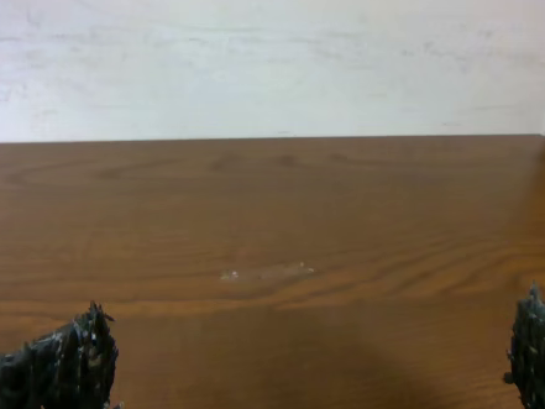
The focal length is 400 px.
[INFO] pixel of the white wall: (258, 57)
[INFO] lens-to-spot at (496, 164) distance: 21.9 inches.
